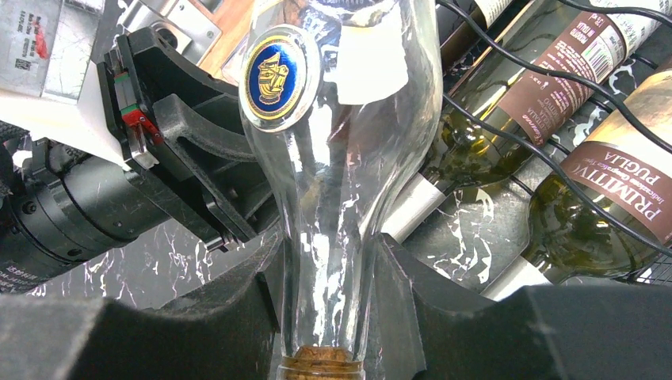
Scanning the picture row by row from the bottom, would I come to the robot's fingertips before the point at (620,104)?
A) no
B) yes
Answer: B
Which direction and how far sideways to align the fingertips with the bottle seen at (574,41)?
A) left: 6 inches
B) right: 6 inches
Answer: B
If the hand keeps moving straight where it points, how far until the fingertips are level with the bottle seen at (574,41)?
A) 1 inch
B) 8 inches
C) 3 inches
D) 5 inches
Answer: D
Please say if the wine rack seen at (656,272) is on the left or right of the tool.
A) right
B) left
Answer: A
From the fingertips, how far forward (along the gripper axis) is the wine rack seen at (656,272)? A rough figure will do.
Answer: 1 inch.
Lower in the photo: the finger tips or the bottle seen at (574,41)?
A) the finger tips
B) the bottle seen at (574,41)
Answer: A
